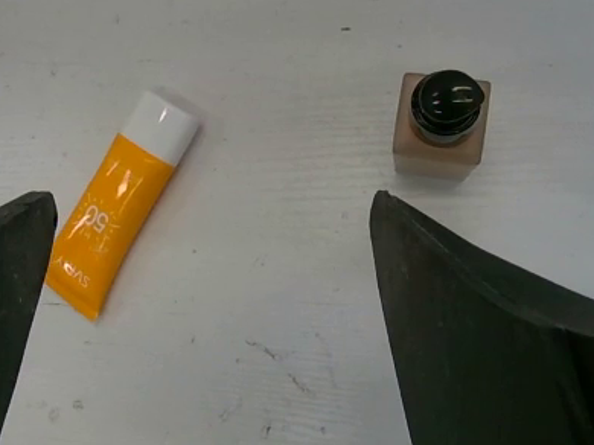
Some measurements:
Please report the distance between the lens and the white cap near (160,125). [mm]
297 mm.
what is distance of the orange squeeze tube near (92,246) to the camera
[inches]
11.8 in.
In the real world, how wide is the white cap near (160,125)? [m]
0.033 m.
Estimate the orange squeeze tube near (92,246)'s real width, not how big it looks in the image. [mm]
34 mm.
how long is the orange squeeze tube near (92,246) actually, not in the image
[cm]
11.4 cm.
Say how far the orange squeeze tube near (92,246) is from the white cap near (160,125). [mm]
70 mm.
